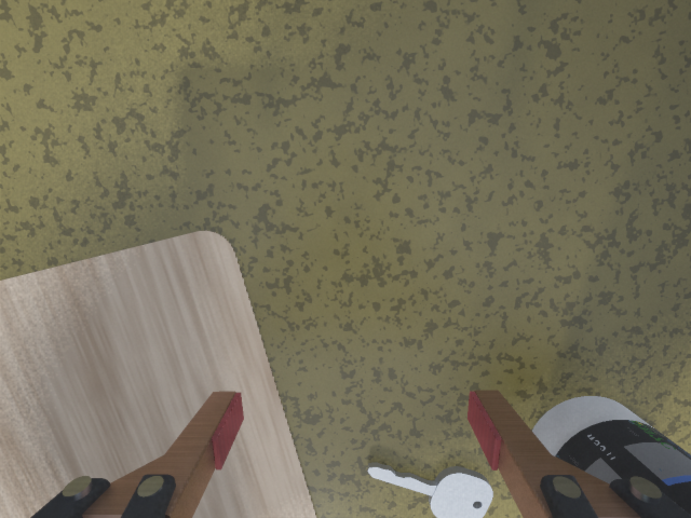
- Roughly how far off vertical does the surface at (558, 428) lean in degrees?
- Around 0 degrees
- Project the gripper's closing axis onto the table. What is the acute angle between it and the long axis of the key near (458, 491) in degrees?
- Around 21 degrees
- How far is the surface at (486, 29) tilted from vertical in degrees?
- Around 90 degrees
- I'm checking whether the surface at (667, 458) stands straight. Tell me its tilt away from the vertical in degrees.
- Around 0 degrees
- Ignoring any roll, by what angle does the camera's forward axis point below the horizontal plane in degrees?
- Around 80 degrees
